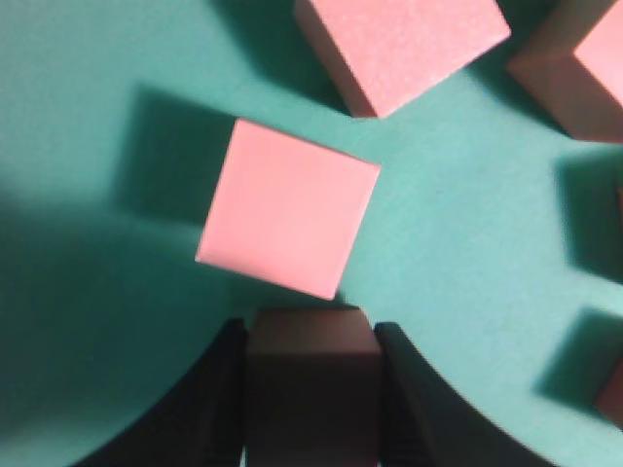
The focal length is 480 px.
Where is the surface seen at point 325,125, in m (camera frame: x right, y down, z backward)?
(0.003, -0.023, -0.123)

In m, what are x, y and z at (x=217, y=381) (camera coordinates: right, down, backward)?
(-0.017, 0.030, -0.087)

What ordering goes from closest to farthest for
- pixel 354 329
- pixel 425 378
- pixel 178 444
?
pixel 178 444
pixel 425 378
pixel 354 329

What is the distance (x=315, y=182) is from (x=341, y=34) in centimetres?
2.9

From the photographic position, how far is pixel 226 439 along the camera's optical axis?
0.300ft

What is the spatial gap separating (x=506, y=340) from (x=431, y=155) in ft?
0.196

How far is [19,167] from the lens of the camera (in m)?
0.118

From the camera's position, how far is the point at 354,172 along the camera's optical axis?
0.095 metres

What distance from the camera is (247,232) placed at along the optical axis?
9.5cm

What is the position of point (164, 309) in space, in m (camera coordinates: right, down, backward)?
(-0.040, 0.025, -0.129)

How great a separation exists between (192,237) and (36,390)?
6.0 centimetres

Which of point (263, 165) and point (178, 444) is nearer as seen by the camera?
point (178, 444)

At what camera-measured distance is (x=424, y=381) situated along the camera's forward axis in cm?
8.8

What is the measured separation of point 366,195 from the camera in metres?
0.097

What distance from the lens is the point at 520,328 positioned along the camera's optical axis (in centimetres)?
14.1

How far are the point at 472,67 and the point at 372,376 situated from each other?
82mm

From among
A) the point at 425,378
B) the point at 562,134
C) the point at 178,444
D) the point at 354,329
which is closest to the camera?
the point at 178,444

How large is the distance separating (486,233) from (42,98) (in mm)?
119

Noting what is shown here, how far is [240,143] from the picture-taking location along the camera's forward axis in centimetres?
9.2

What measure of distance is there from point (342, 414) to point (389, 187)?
2.33 inches

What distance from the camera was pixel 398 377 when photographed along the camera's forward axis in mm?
92

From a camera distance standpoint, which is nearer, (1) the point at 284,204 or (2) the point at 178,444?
(2) the point at 178,444

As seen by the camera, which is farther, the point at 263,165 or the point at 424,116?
the point at 424,116
